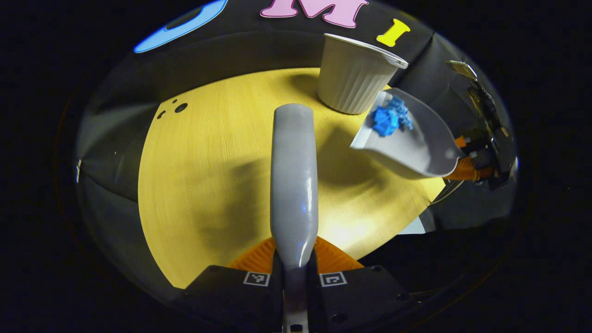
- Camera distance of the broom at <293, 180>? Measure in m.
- The camera sees the broom at <293, 180> at a depth of 0.106 metres.
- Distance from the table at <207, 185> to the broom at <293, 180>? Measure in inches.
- Going straight from the broom at <293, 180> to the table at <207, 185> covers 5.7 inches.
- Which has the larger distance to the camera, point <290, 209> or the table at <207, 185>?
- Between point <290, 209> and the table at <207, 185>, the object deeper in the scene is the table at <207, 185>.
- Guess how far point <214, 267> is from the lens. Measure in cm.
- In this image, the depth of point <214, 267> is roughly 6.3 centimetres.
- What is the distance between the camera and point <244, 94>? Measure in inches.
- The camera sees point <244, 94> at a depth of 10.5 inches.
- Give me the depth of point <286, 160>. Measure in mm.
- Point <286, 160> has a depth from the camera of 111 millimetres.
